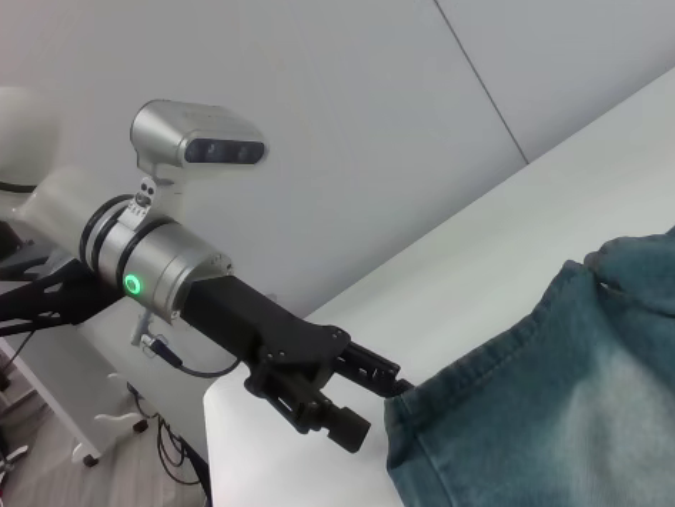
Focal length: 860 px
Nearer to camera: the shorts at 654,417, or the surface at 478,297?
shorts at 654,417
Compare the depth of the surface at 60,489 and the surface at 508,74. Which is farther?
surface at 60,489
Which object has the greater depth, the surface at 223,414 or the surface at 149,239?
surface at 223,414
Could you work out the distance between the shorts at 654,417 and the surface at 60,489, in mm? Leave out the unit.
2323
